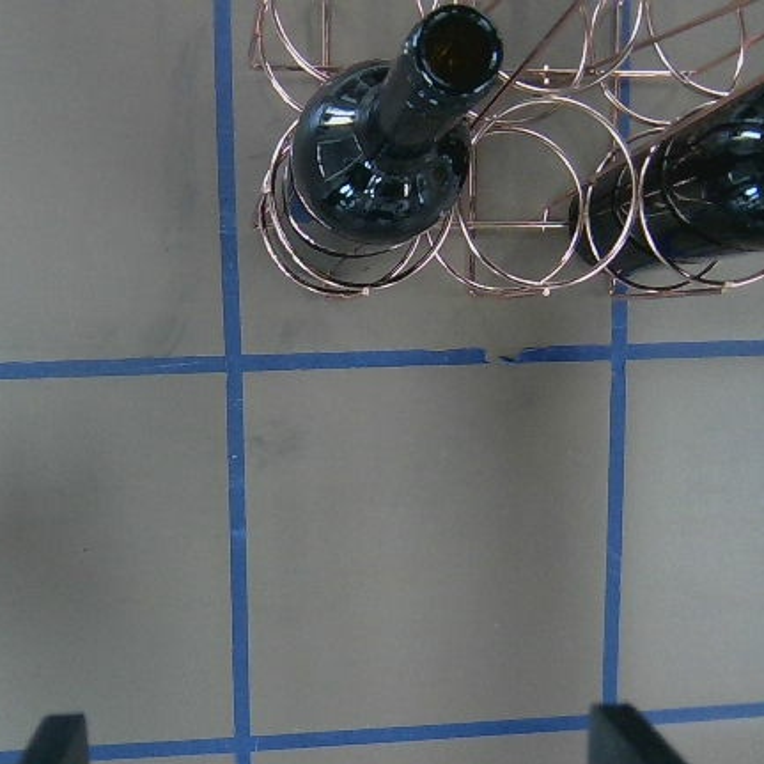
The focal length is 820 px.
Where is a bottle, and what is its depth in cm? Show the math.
Position in the image: (380, 146)
Edge pixels: (309, 102), (467, 149)
Size in pixels = √((467 − 309)² + (149 − 102)²) = 165 px
Physical size ≈ 6.4 cm
Depth = focal length × physical size ÷ size in pixels = 820 × 6.4 ÷ 165 = 31.8 cm
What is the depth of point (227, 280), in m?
0.48
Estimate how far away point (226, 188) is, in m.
0.47
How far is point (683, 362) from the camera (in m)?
0.51
